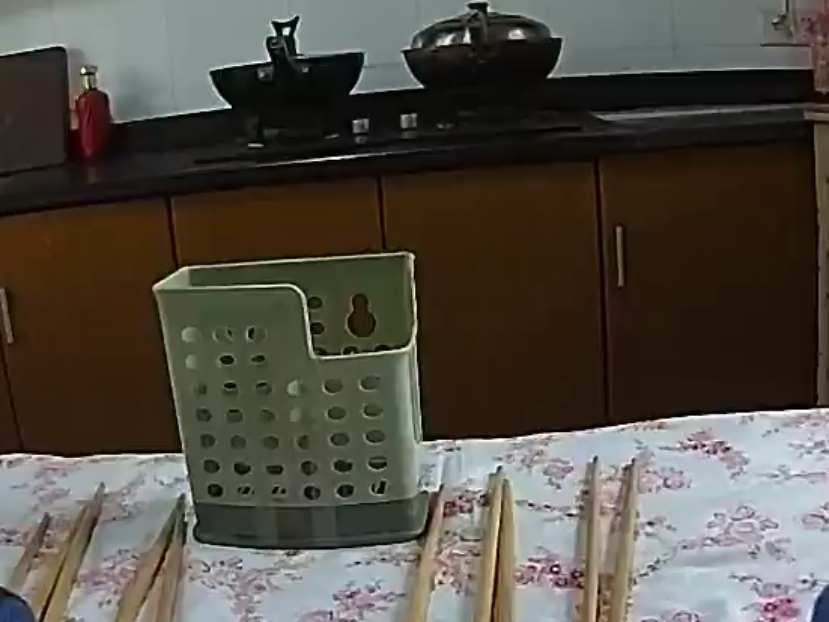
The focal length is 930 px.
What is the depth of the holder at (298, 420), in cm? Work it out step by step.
True size ~ 12.8 cm
Edges: (175, 412), (419, 396)
Apparent size = sqrt((419 - 175)**2 + (412 - 396)**2) = 245 px
Distance from the camera = focal length * true size / apparent size = 930 * 12.8 / 245 = 48.6 cm
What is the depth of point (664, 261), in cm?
159.6
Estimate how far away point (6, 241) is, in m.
1.590
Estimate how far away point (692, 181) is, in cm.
156.0
